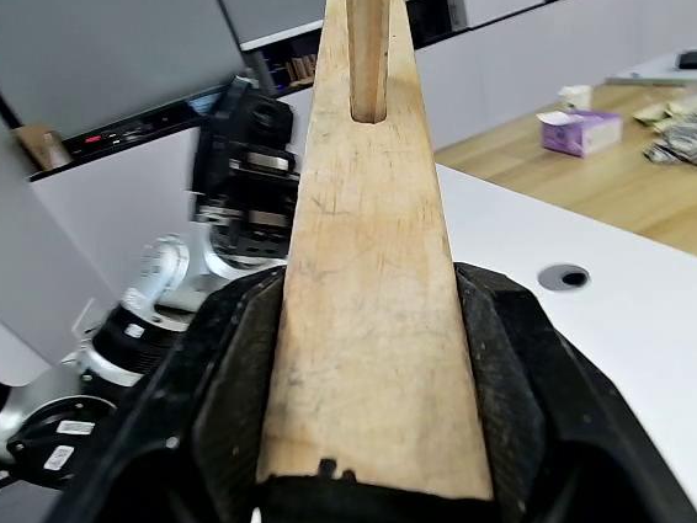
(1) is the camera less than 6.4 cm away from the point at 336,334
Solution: no
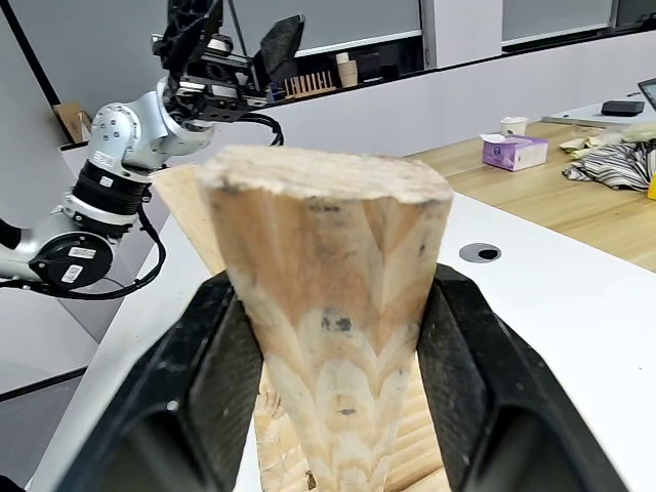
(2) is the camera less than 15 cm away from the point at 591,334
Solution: no
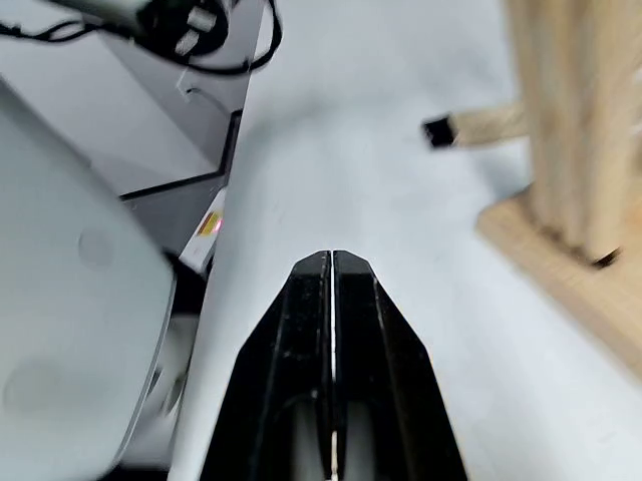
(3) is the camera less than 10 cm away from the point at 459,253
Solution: no
